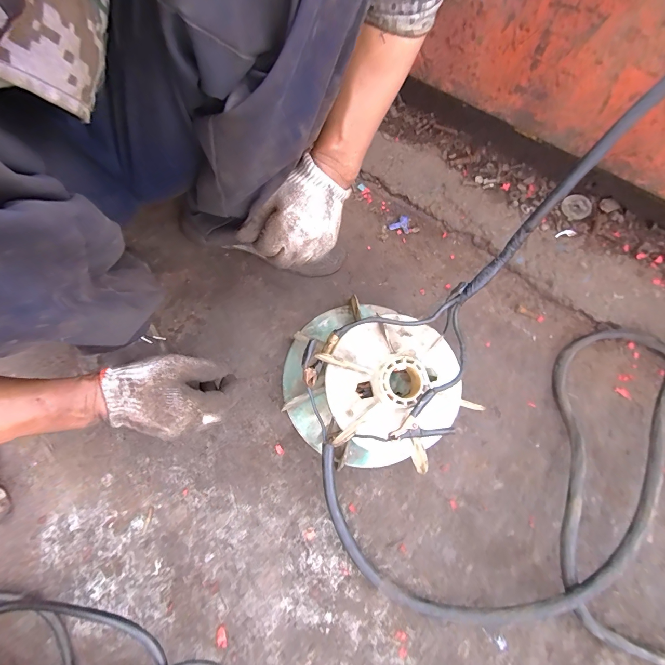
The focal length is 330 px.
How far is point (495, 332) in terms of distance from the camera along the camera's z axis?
1.696 ft

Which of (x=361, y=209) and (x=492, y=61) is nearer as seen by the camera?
(x=492, y=61)

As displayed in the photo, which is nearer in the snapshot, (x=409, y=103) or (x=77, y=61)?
(x=77, y=61)

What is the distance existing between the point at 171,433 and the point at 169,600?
0.651 ft

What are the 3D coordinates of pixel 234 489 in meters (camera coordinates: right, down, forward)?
(-0.127, 0.202, 0.427)

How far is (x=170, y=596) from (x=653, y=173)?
2.452 feet

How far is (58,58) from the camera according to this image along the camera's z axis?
0.515ft

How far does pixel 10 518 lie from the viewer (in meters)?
0.405

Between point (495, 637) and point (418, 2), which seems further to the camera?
point (495, 637)

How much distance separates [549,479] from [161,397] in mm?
499

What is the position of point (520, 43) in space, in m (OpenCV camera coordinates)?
(0.217, -0.333, 0.382)

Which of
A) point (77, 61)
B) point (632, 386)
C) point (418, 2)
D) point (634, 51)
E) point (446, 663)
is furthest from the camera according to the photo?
point (632, 386)

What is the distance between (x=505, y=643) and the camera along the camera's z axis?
383 millimetres

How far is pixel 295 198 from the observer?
0.377m

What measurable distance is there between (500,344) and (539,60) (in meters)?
0.356

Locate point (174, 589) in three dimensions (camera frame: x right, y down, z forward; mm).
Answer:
(-184, 300, 387)

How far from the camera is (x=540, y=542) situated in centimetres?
42.1

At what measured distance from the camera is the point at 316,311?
52.5cm

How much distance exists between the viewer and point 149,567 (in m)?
0.396

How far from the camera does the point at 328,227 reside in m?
0.411

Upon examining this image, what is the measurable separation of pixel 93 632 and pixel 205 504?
0.544ft

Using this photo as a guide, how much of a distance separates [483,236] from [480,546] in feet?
1.474

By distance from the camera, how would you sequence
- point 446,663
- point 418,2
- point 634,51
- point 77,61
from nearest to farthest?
point 77,61 < point 418,2 < point 634,51 < point 446,663
